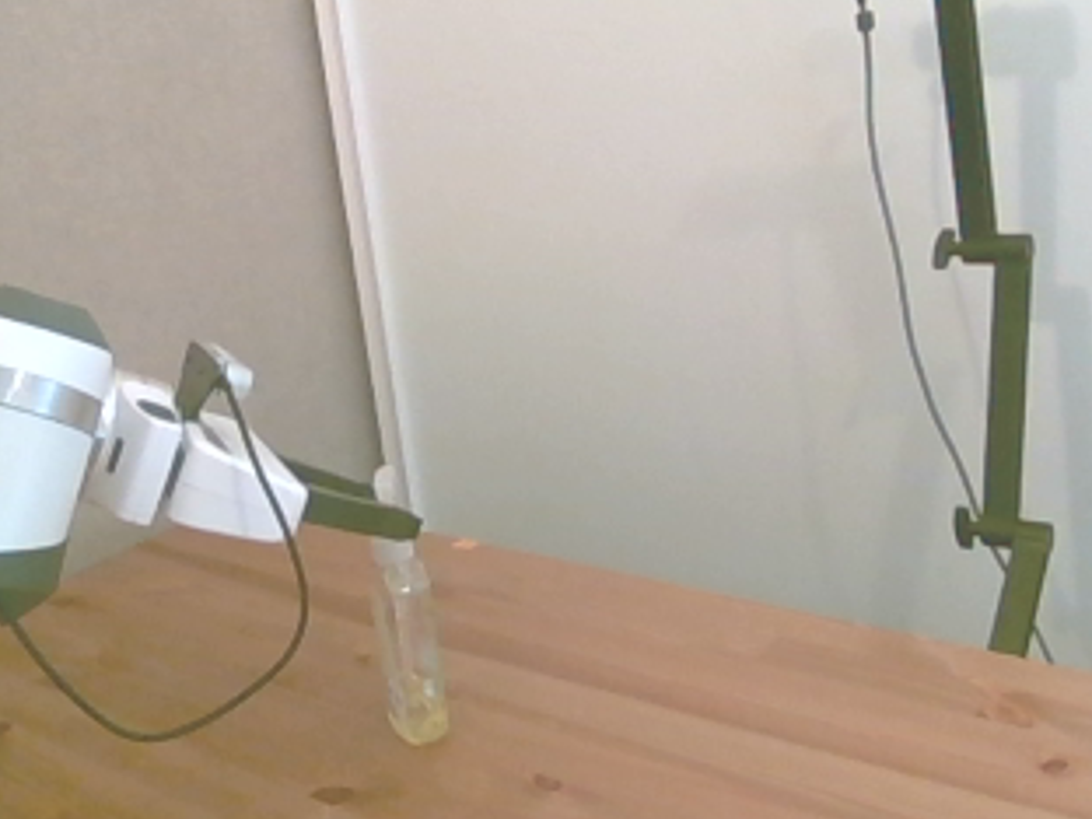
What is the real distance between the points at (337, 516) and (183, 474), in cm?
12.2
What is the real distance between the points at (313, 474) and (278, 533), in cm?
13.3
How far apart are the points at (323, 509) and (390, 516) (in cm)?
4.9
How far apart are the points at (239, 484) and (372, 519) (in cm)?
12.4
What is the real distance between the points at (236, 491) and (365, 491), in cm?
16.9
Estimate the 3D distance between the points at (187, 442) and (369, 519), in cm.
14.6
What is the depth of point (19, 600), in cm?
72.0
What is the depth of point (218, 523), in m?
0.803
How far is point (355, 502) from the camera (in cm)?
89.1
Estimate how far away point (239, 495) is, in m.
0.804
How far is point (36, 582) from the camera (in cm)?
72.6
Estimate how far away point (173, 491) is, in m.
0.807
